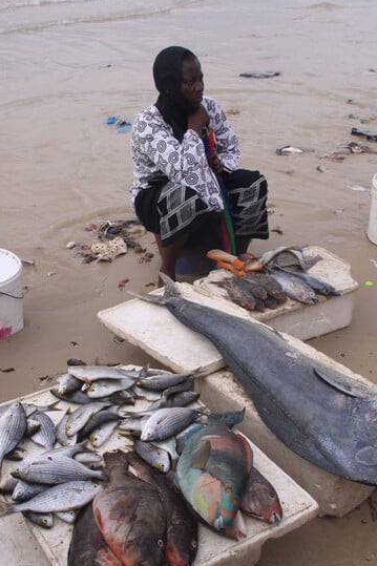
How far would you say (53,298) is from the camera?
5336 mm

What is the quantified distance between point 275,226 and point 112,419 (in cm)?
369

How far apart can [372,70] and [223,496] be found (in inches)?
415

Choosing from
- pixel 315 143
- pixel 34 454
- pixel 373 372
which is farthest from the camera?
pixel 315 143

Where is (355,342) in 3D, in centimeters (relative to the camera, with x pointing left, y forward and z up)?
(-124, 474, -44)

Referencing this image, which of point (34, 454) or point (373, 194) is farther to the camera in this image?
point (373, 194)

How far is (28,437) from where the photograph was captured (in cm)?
323

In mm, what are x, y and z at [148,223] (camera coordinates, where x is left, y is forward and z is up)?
(320, 5215, 480)

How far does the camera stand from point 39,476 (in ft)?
9.52

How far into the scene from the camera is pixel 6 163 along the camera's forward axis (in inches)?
308

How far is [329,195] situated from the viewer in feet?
23.5

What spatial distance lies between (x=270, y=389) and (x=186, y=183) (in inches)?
79.0

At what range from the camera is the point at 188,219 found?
194 inches

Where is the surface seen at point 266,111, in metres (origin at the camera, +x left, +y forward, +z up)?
(-1.14, 9.56, 2.51)

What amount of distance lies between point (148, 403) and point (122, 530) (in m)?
1.06

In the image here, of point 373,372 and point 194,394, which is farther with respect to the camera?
point 373,372

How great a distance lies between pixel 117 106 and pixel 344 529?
7.76 meters

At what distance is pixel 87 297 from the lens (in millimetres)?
5346

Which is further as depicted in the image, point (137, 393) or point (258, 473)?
point (137, 393)

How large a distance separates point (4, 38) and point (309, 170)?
28.3 ft

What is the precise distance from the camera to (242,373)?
3.64m

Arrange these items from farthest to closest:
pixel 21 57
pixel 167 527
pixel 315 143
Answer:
pixel 21 57
pixel 315 143
pixel 167 527

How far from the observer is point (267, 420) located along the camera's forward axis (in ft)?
11.0
